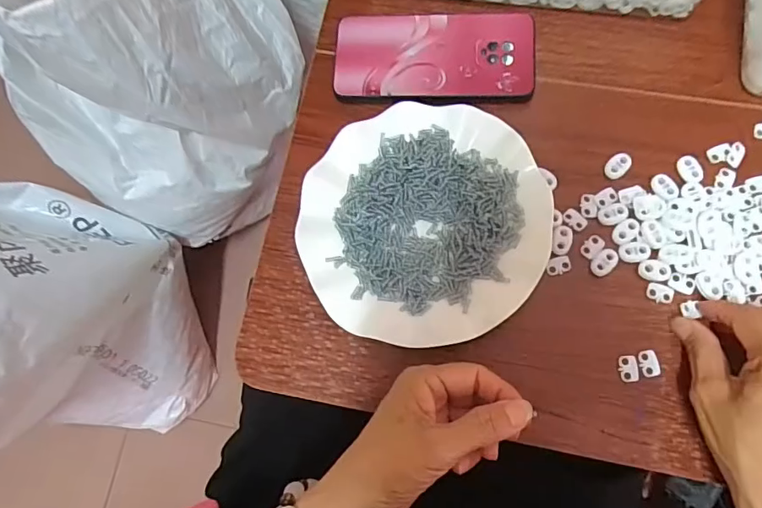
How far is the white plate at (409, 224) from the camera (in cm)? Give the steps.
Opposite edges: (294, 227), (553, 227)
Actual size across the line of sight ≈ 19.5 cm
Size in pixels = 553 - 294 = 259 px
Focal length ≈ 490 px
Distance = focal length * actual size / size in pixels = 490 * 19.5 / 259 = 36.9 cm
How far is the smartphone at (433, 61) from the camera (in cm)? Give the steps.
Opposite edges: (334, 56), (535, 56)
Actual size across the line of sight ≈ 16.7 cm
Size in pixels = 535 - 334 = 201 px
Distance = focal length * actual size / size in pixels = 490 * 16.7 / 201 = 40.7 cm
